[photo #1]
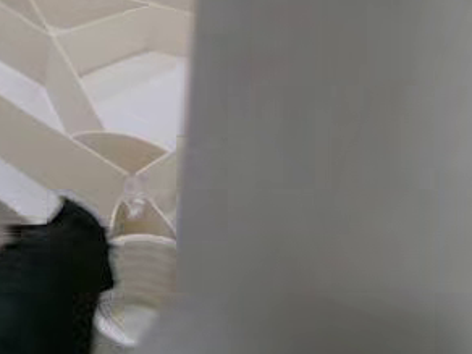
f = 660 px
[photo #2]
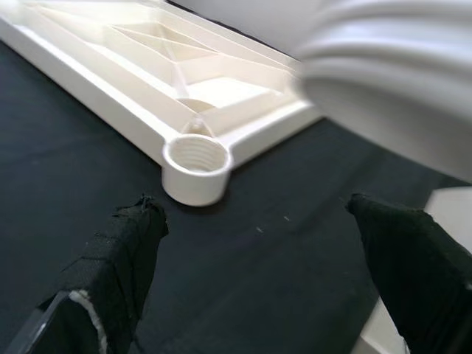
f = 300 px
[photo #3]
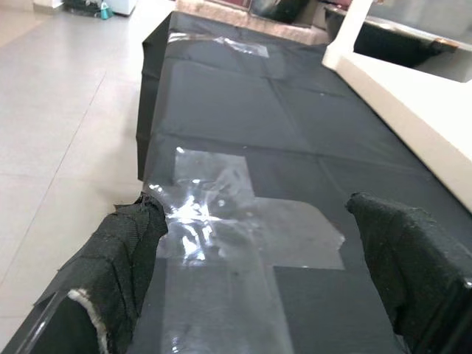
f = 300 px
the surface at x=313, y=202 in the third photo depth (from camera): 9.4 inches
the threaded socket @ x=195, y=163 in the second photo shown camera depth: 9.5 inches
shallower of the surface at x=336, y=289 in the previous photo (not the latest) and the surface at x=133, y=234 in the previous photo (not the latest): The surface at x=133, y=234 in the previous photo (not the latest)
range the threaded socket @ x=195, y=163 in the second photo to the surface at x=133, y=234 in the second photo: 6.7 inches
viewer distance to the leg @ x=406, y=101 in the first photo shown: 2.3 inches
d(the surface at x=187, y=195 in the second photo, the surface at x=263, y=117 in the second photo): 5.1 inches
